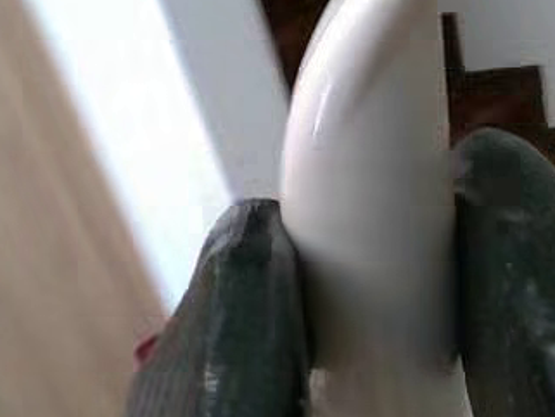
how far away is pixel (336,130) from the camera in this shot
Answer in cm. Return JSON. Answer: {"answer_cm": 7.2}
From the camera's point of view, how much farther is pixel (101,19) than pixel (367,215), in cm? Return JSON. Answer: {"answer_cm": 92.4}
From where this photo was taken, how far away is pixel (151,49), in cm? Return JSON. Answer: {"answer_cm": 92.9}
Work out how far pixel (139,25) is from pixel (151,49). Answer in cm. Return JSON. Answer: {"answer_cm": 3.5}
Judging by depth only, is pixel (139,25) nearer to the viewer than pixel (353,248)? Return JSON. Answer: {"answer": false}
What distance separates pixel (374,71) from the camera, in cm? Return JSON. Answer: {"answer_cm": 6.8}
